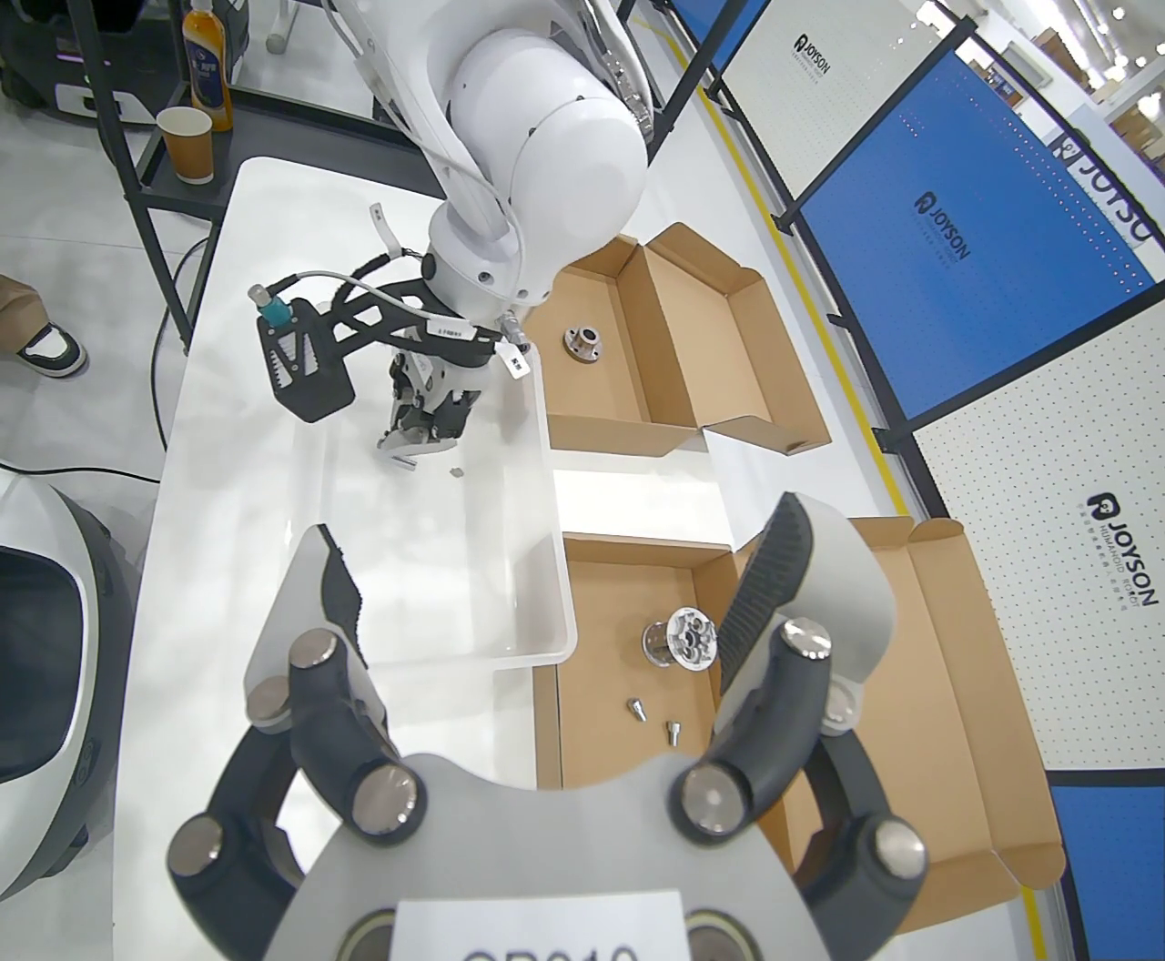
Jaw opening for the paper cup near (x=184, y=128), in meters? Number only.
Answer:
0.05
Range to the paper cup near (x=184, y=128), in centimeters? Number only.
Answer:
49
